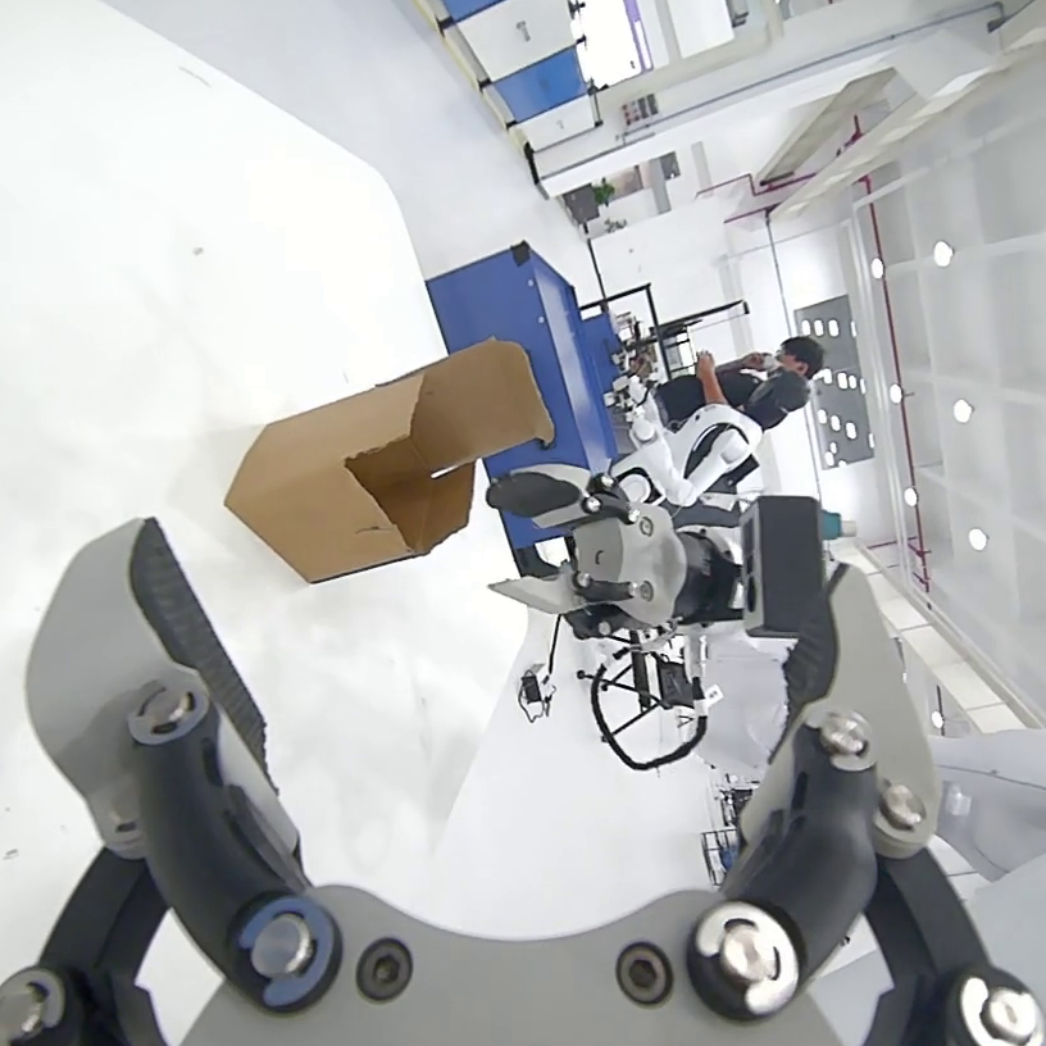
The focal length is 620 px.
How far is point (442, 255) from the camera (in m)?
3.148
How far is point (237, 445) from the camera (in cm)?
36.3
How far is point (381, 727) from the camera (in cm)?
43.8
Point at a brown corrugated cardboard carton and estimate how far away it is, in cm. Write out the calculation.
Pixel: (335, 499)
Endpoints: (249, 526), (546, 412)
Span in the image = sqrt((546 - 249)^2 + (526 - 412)^2) = 318 px
Real span: about 18.9 cm
Distance from the camera = focal length * real span / span in the image = 620 * 18.9 / 318 = 36.8 cm
